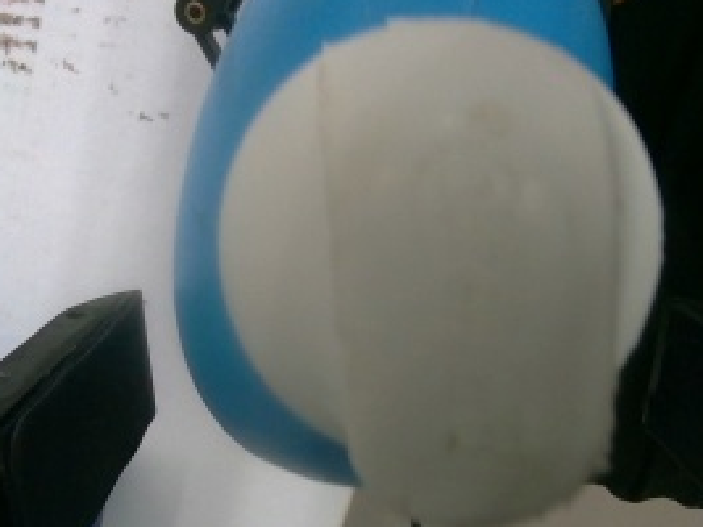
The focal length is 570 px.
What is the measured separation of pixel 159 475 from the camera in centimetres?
33.1

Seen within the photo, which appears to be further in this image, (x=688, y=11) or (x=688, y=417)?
(x=688, y=11)

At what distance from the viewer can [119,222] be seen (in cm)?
30.5

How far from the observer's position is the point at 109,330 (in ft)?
0.275

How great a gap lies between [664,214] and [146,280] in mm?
324

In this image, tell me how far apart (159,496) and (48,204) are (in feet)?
0.590

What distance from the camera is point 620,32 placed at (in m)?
0.379

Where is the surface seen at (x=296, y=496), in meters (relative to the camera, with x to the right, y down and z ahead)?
(-0.033, 0.139, 0.337)

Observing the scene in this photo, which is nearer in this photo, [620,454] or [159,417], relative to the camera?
[159,417]

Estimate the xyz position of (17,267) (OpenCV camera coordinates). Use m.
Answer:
(-0.183, 0.002, 0.307)

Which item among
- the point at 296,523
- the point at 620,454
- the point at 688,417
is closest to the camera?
the point at 688,417

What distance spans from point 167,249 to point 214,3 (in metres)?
0.192

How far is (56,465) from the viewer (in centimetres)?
6.9

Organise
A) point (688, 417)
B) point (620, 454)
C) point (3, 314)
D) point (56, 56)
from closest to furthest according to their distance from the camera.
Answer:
point (688, 417)
point (56, 56)
point (3, 314)
point (620, 454)

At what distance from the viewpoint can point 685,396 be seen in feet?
0.280

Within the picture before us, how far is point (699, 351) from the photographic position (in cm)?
8.3

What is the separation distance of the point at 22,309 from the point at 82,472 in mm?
277

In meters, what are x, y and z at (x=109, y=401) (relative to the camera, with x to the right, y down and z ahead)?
(-0.036, 0.021, 0.084)

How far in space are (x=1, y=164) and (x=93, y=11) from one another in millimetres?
93

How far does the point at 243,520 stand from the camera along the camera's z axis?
1.108ft

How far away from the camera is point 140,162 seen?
0.300 metres

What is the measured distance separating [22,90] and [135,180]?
0.072 m
